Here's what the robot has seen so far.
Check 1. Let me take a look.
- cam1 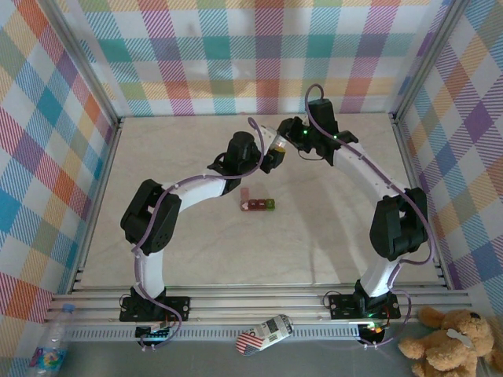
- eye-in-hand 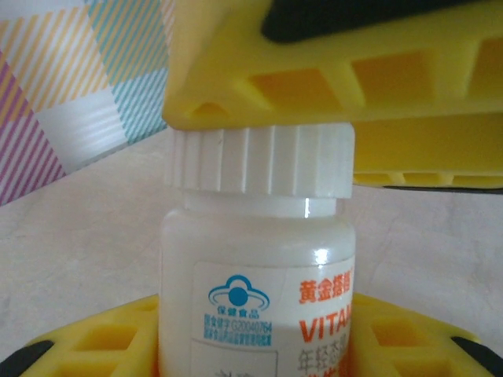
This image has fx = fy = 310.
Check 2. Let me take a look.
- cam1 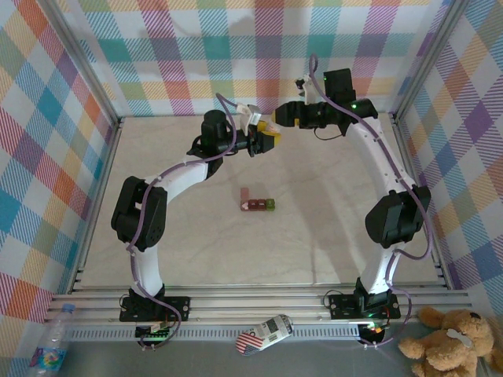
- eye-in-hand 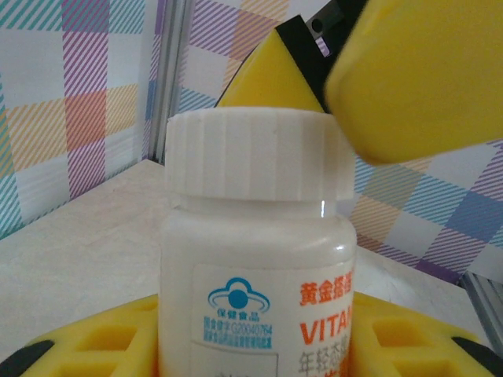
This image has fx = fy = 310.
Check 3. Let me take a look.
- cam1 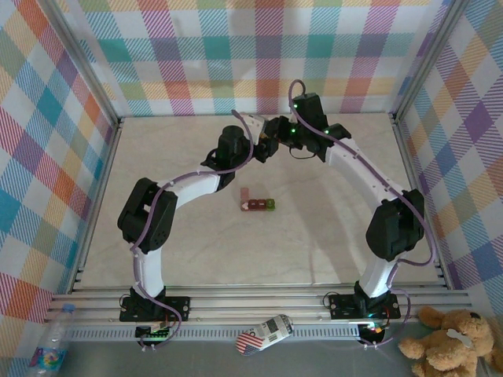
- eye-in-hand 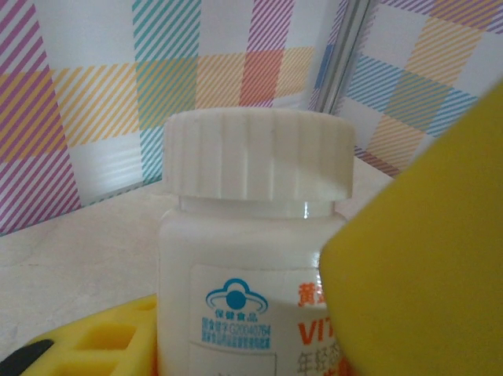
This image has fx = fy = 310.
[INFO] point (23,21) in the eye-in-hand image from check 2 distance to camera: 352 mm
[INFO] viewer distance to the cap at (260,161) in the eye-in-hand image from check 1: 51 mm
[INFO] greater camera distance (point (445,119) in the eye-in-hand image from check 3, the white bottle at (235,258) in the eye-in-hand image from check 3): point (445,119) in the eye-in-hand image from check 3
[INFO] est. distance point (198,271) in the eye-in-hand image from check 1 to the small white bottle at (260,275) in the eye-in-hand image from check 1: 11 mm
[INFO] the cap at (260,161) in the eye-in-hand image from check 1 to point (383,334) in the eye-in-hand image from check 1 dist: 47 mm
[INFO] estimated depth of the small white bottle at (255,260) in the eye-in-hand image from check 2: 48 mm
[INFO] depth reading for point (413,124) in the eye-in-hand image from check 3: 578 mm
